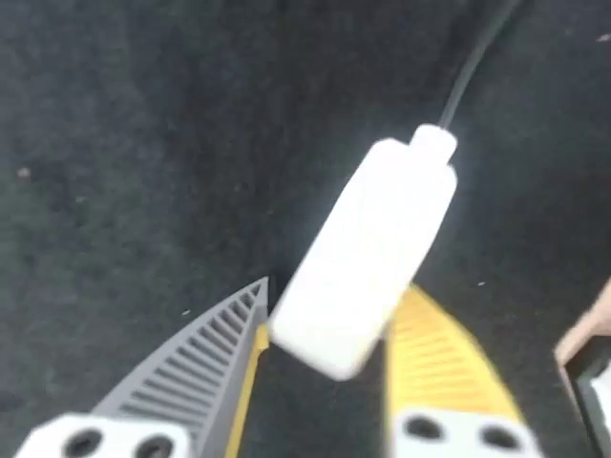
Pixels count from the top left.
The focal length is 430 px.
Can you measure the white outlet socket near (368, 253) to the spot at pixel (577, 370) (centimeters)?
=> Approx. 7.5 cm
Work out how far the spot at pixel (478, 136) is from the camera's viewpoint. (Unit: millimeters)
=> Approx. 111 mm
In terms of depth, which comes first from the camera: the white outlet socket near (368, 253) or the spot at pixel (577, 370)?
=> The white outlet socket near (368, 253)
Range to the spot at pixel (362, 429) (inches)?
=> Approx. 5.2 in
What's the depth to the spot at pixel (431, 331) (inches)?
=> Approx. 4.0 in
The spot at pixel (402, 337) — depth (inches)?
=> Approx. 3.9 in
